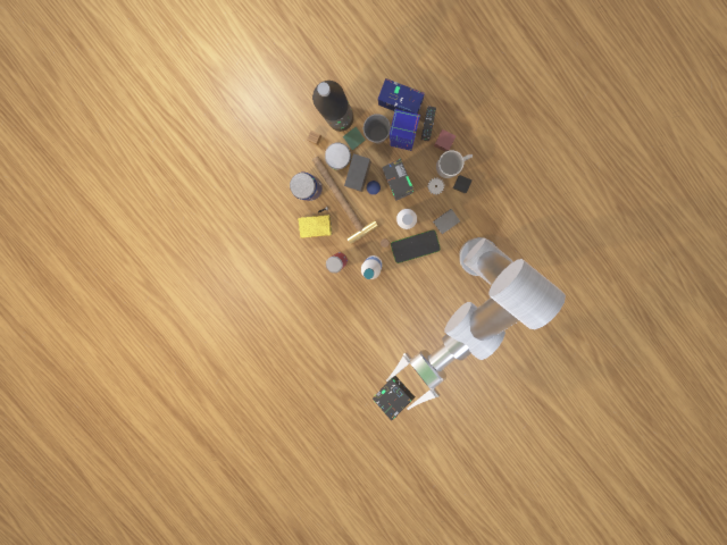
distance from camera to the spot at (x=412, y=107) - 4.1 feet
distance from camera to the can near (x=337, y=156) - 4.3 feet
distance from camera to the hammer near (x=345, y=204) - 4.4 feet
distance from camera to the box near (x=400, y=97) - 4.1 feet
distance from camera to the spot at (x=183, y=22) - 4.4 feet
distance from camera to the spot at (x=645, y=140) - 4.2 feet
the spot at (x=532, y=342) depth value - 4.6 feet
